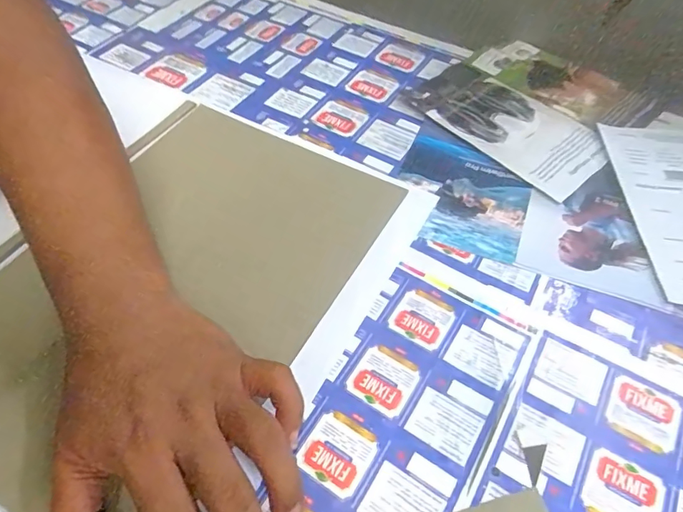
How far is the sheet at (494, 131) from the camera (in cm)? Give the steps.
Edge pixels: (434, 76), (590, 177)
Physical size ~ 16.6 cm
Size in the image = sqrt((590 - 434)**2 + (177 - 76)**2) = 186 px
Focal length ~ 460 px
Depth = focal length * physical size / size in the image = 460 * 16.6 / 186 = 41.1 cm
